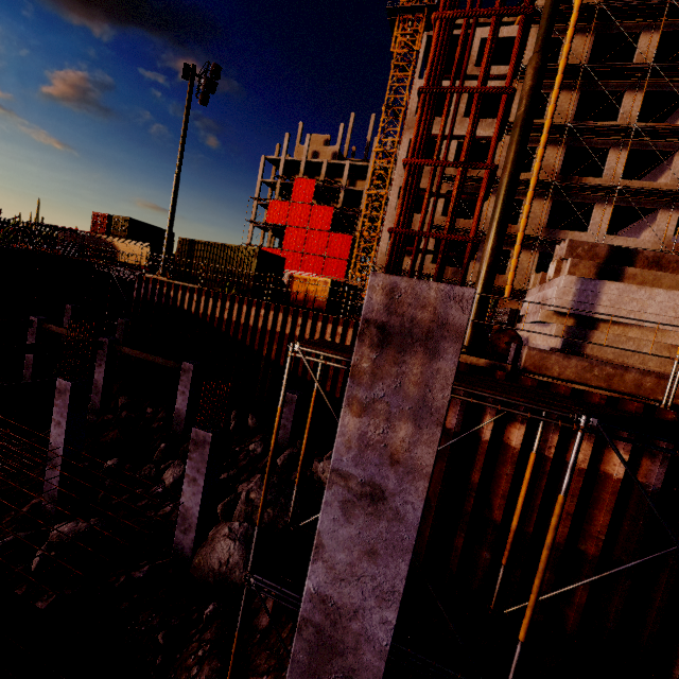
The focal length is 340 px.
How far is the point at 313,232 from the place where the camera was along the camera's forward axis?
55688mm

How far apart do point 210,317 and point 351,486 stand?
16663 mm

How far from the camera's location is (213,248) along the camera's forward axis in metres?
18.7

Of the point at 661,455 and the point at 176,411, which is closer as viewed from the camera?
the point at 661,455

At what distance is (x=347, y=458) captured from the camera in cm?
212

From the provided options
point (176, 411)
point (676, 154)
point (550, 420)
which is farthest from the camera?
point (676, 154)

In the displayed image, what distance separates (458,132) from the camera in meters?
28.0

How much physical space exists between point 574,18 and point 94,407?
126 feet

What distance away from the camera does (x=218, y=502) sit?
1102 centimetres

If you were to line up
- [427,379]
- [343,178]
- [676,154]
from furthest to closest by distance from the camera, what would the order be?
[343,178], [676,154], [427,379]

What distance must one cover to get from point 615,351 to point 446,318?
28.6 ft

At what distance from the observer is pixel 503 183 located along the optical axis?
21.1ft

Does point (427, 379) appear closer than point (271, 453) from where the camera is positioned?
Yes

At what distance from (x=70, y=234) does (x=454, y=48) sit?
41.8 meters

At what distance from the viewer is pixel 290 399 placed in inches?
524

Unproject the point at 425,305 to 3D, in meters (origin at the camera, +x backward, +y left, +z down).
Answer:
(-1.94, -0.49, -0.20)

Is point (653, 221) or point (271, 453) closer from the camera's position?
point (271, 453)

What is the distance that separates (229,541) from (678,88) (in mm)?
37803

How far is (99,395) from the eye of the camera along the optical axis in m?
16.4

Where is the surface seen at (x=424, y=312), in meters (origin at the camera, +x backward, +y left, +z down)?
(-1.94, -0.49, -0.15)

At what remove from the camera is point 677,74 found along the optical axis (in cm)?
2308

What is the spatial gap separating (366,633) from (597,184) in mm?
30864

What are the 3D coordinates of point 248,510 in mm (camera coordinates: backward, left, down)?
(-10172, 2718, 5134)
